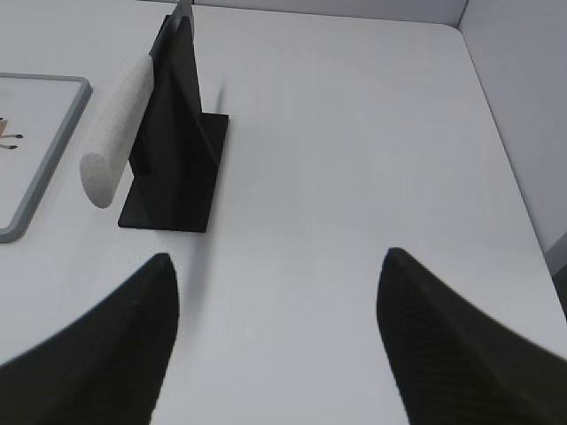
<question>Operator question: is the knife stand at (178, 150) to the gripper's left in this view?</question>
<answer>yes</answer>
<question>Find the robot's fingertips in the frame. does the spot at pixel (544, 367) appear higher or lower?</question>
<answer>lower</answer>
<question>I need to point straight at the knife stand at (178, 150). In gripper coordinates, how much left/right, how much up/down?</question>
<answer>left: 88 mm, then down: 52 mm</answer>
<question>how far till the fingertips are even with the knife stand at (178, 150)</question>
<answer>roughly 278 mm</answer>
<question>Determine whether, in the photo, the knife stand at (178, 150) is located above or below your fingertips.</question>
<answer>above</answer>
